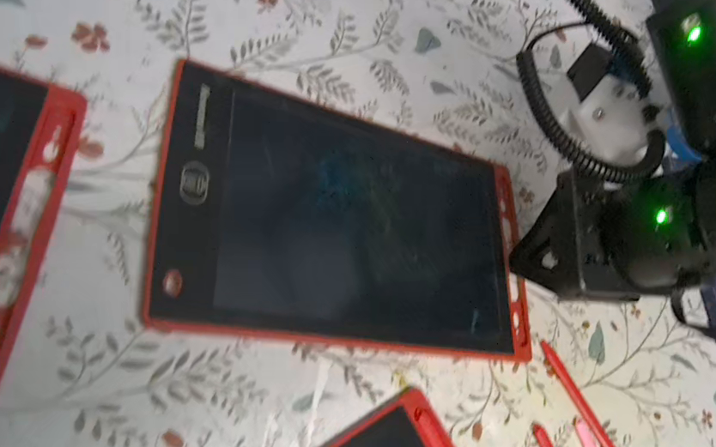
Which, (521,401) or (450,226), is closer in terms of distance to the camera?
(521,401)

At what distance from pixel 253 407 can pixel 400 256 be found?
117 millimetres

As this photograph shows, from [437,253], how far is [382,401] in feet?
0.32

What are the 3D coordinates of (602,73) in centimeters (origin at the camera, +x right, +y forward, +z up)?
(13.8, 30.9, 8.0)

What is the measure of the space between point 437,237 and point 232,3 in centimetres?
17.8

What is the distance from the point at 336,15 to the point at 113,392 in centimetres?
26.3

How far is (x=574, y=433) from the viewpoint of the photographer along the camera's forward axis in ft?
1.15

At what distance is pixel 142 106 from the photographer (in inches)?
13.10

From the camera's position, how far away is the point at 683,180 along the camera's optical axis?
249 millimetres

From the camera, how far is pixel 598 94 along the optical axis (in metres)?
0.30

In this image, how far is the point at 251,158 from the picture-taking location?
342 mm

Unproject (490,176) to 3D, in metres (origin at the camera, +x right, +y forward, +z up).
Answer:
(0.098, 0.414, 0.032)

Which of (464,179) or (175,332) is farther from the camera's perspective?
(464,179)

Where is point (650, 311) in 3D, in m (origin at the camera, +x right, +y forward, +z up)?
(0.239, 0.431, -0.068)

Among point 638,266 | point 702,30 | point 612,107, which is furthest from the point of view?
point 612,107

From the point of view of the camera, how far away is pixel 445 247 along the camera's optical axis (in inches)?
14.59

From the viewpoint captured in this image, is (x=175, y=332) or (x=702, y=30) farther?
(x=175, y=332)

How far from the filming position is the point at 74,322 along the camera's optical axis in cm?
27.7

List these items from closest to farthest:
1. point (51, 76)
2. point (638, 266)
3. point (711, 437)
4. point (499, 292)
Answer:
1. point (638, 266)
2. point (51, 76)
3. point (499, 292)
4. point (711, 437)

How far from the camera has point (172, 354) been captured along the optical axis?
0.28 meters

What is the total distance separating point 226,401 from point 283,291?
5.8 centimetres

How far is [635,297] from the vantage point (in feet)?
0.98

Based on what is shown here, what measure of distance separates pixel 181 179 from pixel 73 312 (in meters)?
0.08
